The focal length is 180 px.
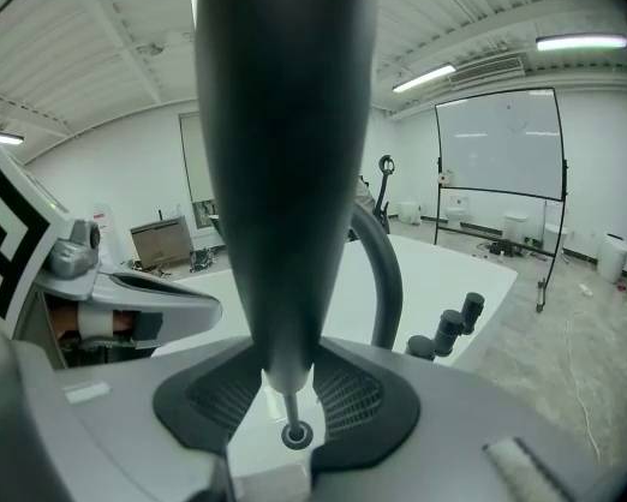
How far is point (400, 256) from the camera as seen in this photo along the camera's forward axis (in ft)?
3.189

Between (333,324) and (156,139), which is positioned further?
(156,139)

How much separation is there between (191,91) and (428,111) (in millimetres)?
4359

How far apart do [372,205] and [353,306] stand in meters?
1.029

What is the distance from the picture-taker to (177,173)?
229.4cm

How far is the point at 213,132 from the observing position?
39 mm

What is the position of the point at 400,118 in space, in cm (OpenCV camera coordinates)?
(200.8, -291.2, 335.3)

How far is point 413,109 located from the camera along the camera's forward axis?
2911 millimetres

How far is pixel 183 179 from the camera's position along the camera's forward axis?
7.754 ft

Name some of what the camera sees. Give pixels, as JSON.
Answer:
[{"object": "holder", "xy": [296, 436]}]

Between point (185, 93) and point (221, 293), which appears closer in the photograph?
point (221, 293)

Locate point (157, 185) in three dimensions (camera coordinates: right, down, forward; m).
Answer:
(-2.466, -1.065, 2.190)

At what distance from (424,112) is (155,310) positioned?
4792 mm

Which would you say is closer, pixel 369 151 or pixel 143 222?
pixel 143 222

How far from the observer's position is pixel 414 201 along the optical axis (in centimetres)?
387.6

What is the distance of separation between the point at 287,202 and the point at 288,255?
0.015 m

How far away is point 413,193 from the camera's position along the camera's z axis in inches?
152.68

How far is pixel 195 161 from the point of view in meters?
2.428
